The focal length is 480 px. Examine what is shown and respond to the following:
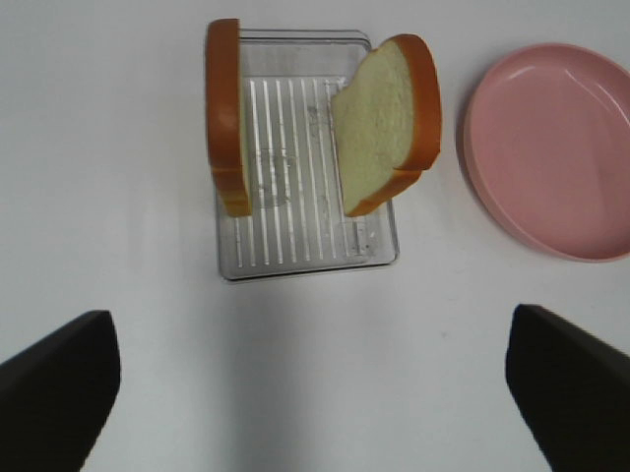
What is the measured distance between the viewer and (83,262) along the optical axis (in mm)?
365

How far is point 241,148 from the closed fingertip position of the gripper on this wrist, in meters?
0.198

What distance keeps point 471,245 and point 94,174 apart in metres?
0.319

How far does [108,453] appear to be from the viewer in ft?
1.113

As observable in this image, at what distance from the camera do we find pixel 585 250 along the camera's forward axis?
43.7 centimetres

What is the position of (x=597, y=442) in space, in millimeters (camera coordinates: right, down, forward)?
(52, 41, 89)

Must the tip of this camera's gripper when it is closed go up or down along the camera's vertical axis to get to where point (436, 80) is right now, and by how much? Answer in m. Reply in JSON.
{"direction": "up", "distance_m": 0.113}

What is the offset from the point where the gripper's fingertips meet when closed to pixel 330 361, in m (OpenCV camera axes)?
(0.014, 0.084, 0.263)

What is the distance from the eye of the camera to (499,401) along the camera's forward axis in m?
0.403

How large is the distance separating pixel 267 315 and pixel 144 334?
9.2 centimetres

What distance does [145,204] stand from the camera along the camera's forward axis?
38.4cm

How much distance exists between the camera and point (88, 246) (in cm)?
36.8

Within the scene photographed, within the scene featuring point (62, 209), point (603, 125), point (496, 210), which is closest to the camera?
point (62, 209)

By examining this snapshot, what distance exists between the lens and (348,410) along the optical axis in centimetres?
37.8

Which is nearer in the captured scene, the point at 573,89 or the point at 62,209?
the point at 62,209

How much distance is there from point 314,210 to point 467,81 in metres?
0.203

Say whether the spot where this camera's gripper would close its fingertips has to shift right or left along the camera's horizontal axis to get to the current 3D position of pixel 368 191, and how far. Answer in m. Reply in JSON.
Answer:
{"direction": "right", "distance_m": 0.041}

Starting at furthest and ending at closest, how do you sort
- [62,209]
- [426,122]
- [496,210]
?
[496,210] > [62,209] > [426,122]

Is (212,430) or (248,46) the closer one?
(212,430)

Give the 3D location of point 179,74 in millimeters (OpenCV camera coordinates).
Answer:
(-113, -119, 415)

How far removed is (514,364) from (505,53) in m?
0.442

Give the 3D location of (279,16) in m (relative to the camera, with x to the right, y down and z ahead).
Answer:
(-0.031, -0.182, 0.448)

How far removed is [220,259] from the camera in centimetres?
38.5

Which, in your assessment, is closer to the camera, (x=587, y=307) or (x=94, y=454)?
(x=94, y=454)

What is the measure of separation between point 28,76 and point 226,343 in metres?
0.264

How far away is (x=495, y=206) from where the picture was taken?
415 millimetres

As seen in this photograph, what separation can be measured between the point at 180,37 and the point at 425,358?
13.45 inches
